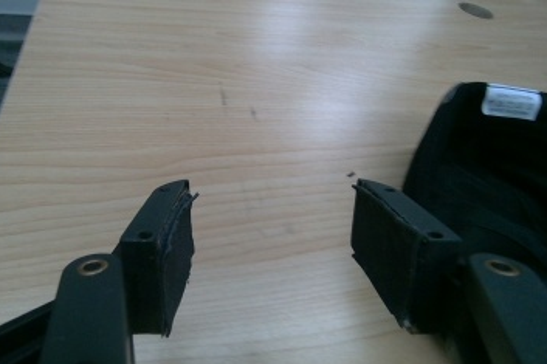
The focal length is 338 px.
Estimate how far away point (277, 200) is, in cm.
20.3
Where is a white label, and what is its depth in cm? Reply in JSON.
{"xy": [511, 100], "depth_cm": 21.2}
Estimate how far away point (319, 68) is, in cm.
30.7
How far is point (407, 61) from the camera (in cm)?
34.1
